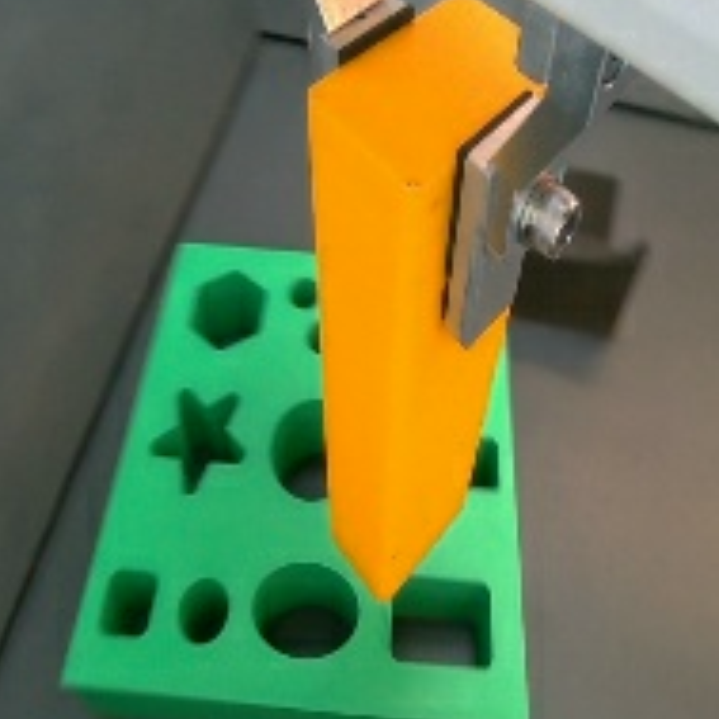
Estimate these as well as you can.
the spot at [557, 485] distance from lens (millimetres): 398
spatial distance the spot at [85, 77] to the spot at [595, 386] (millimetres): 419
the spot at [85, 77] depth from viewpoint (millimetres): 455
